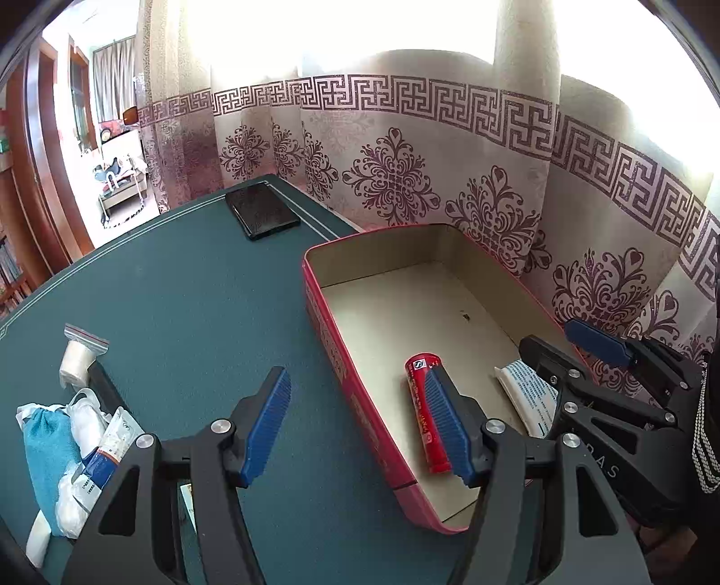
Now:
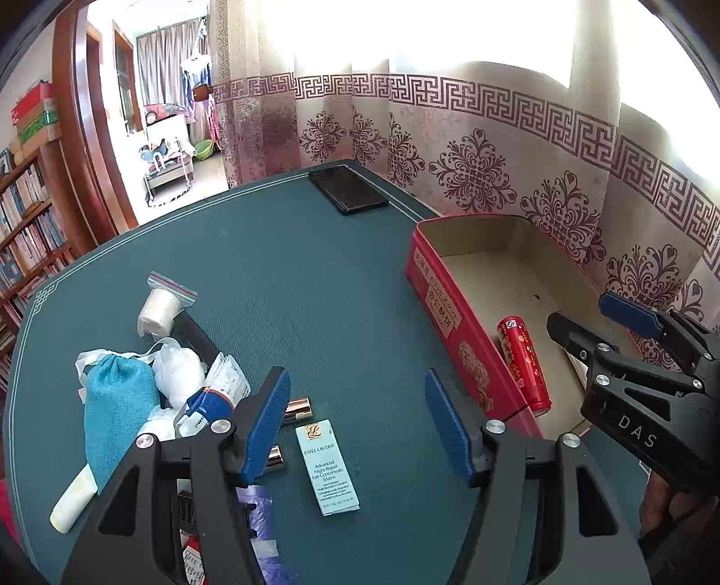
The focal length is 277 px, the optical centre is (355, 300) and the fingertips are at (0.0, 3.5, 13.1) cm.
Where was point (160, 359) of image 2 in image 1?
[72, 415]
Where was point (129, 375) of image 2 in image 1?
[54, 428]
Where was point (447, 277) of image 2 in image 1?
[329, 317]
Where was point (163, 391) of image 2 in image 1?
[77, 445]
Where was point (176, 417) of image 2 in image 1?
[74, 476]
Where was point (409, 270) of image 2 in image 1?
[306, 304]
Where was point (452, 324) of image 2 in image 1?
[342, 373]
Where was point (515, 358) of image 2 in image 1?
[422, 407]
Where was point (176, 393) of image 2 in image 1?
[84, 449]
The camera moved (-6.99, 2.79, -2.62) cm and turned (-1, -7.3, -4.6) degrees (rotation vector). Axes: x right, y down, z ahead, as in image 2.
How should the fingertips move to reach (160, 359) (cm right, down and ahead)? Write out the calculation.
Same point in image 1: (72, 415)
Lens distortion: too large to triangulate
Depth ≈ 18.0 cm
Right of the camera ≈ -15.8 cm
Down from the camera ≈ 4.8 cm
Offset = (right, down, depth) − fingertips = (-15.8, 4.8, 18.0) − (0.0, 3.5, 13.1) = (-15.8, 1.3, 4.9) cm
Between the fingers? no
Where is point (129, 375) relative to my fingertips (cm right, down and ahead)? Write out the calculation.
Same point in image 1: (54, 428)
Lens distortion: too large to triangulate
Depth ≈ 16.8 cm
Right of the camera ≈ -18.9 cm
Down from the camera ≈ 6.2 cm
Offset = (right, down, depth) − fingertips = (-18.9, 6.2, 16.8) − (0.0, 3.5, 13.1) = (-18.9, 2.7, 3.7) cm
Between the fingers? no
